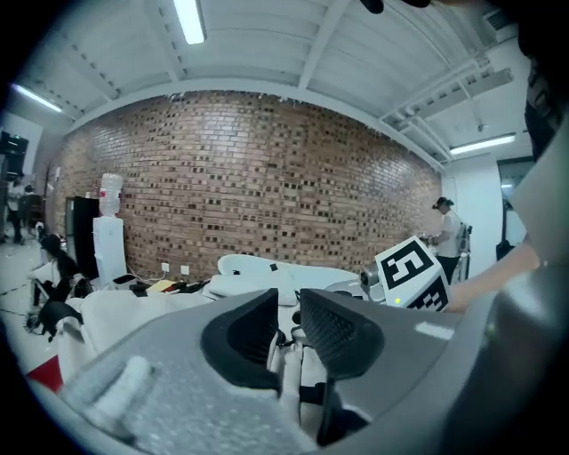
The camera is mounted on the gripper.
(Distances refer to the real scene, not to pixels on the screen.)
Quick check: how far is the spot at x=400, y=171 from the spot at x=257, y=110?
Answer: 2.08 meters.
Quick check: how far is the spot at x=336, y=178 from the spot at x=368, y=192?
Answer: 0.47 meters.
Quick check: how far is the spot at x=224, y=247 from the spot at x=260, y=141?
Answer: 1.10 meters.
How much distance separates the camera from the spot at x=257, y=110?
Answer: 1.16 meters.
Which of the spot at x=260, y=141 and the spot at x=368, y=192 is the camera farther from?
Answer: The spot at x=368, y=192.
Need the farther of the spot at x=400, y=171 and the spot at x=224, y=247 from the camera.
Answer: The spot at x=400, y=171.
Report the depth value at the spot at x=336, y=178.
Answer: 1.36 meters.
